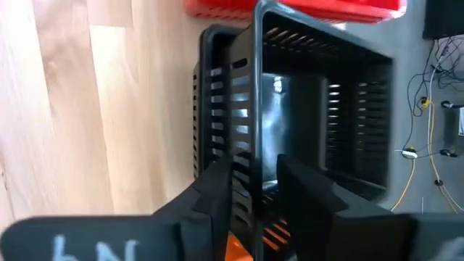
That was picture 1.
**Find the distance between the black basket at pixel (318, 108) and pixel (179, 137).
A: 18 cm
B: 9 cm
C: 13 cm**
A

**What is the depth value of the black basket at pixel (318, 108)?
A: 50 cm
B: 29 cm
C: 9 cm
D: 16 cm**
B

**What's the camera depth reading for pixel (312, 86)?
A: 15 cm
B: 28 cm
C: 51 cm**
B

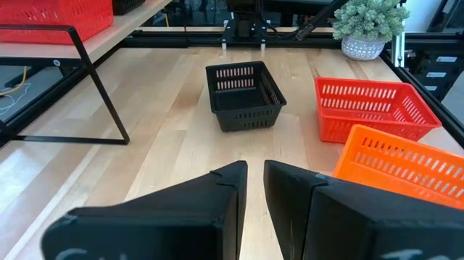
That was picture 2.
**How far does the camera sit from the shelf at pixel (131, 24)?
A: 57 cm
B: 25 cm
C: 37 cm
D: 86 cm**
C

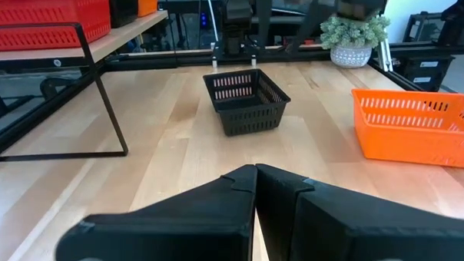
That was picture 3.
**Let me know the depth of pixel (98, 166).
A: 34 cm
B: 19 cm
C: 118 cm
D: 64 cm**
A

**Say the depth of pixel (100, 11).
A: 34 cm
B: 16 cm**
A

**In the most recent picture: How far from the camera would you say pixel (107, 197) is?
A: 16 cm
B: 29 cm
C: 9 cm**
B

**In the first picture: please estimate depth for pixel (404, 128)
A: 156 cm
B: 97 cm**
A

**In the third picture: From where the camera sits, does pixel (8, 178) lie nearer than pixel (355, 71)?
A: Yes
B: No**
A

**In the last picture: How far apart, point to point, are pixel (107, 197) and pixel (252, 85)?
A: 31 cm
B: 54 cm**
A

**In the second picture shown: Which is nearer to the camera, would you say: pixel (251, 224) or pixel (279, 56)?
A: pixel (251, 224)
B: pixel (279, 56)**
A

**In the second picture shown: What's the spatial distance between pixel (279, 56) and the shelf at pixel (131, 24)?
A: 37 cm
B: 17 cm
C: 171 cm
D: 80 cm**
A

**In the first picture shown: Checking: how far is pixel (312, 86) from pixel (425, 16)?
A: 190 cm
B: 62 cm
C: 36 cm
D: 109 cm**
A

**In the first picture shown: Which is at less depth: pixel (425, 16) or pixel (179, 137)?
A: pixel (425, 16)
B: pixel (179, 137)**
B

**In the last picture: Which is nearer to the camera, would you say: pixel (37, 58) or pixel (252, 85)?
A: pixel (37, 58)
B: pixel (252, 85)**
A

